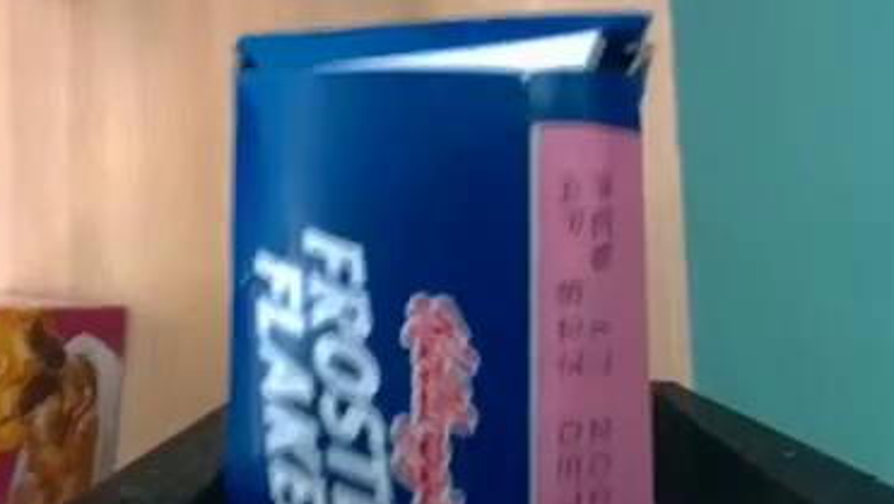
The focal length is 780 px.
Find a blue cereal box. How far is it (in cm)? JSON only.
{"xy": [442, 452], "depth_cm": 6.6}
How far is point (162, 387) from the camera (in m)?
0.206
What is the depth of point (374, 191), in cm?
6.7
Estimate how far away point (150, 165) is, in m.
0.208
